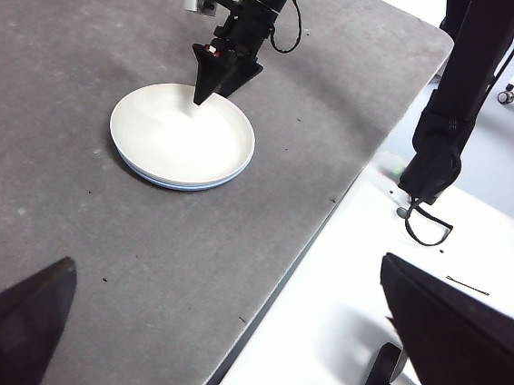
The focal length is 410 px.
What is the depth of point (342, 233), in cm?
55.1
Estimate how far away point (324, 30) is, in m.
0.867
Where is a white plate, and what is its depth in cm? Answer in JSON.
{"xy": [182, 144], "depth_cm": 59.2}
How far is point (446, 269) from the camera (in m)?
0.540
